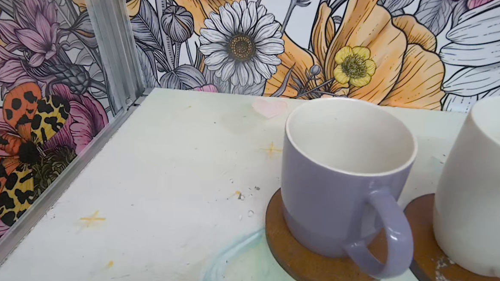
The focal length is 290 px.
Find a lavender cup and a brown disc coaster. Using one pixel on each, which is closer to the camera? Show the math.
Lavender cup: at (350, 148), depth ≈ 24.3 cm
Brown disc coaster: at (335, 276), depth ≈ 21.2 cm
Compare the depths: 21.2 < 24.3
Closer to the camera: brown disc coaster
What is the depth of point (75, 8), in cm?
38.0
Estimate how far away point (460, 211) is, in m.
0.19
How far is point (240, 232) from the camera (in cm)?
25.5
